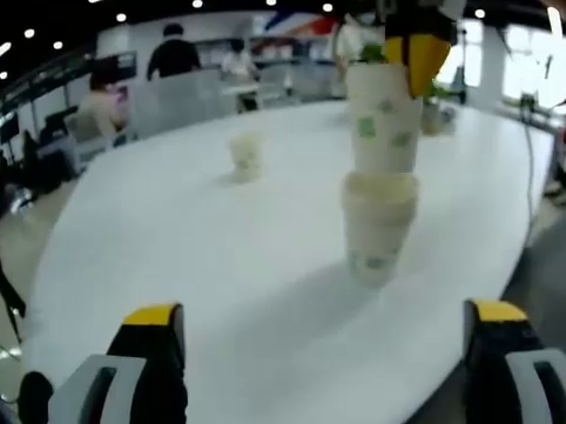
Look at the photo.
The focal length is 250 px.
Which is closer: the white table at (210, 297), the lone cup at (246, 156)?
the white table
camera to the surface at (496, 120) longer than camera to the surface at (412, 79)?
yes
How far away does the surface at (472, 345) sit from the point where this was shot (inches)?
2.6 inches
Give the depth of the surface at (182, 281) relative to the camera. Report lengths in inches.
10.7 inches
